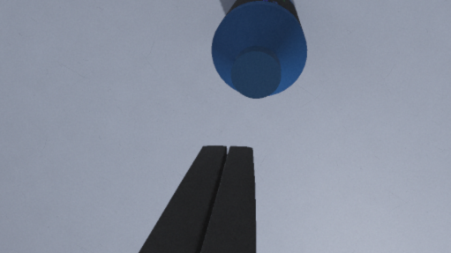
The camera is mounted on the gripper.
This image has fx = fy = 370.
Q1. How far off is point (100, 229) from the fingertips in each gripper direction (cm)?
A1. 21.2 to the left / 29.3 down / 26.2 forward

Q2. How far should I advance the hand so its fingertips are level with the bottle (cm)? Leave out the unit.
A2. 13.6

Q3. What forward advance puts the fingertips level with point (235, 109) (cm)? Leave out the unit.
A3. 27.1

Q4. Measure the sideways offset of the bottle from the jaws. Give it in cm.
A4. 0.2 to the right

